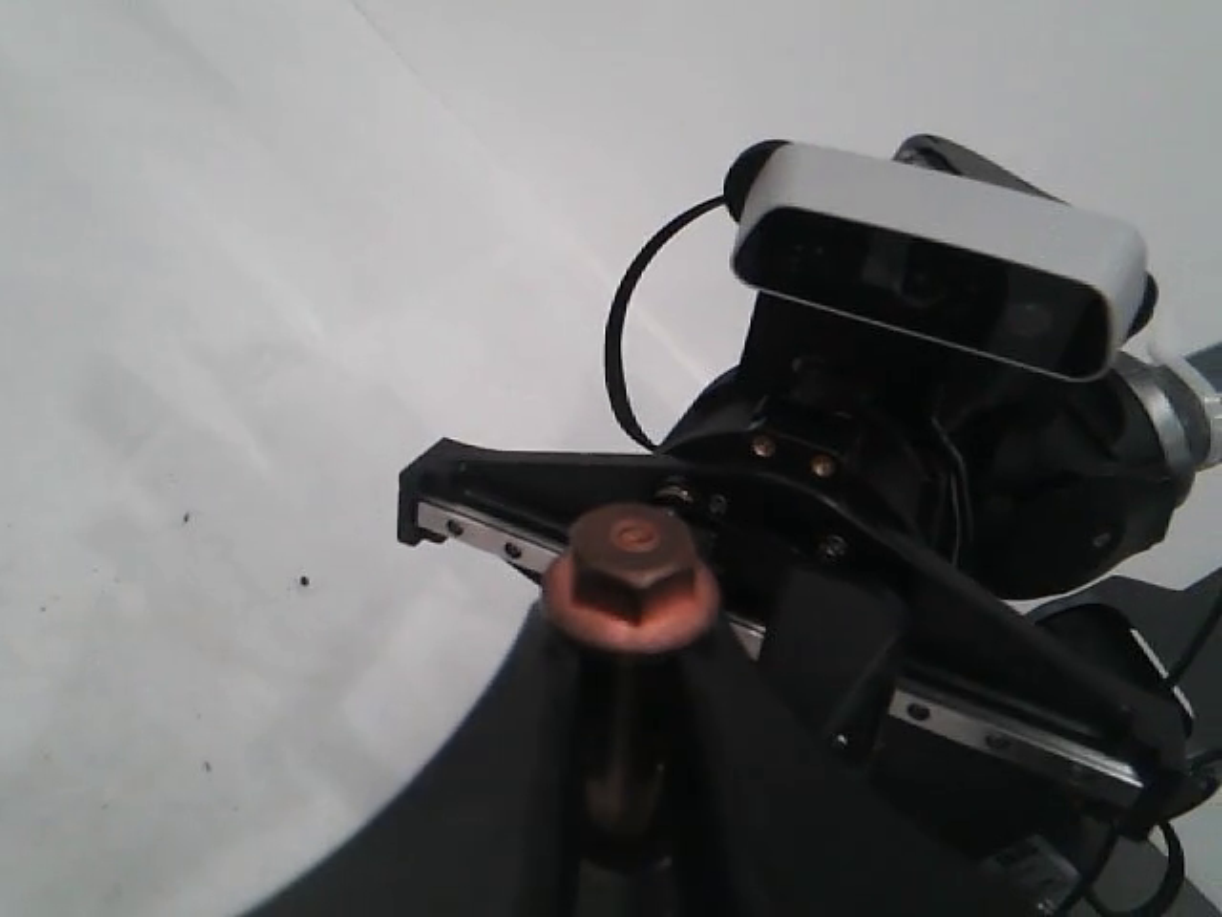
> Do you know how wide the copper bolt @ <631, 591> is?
19mm
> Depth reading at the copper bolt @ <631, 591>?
97mm
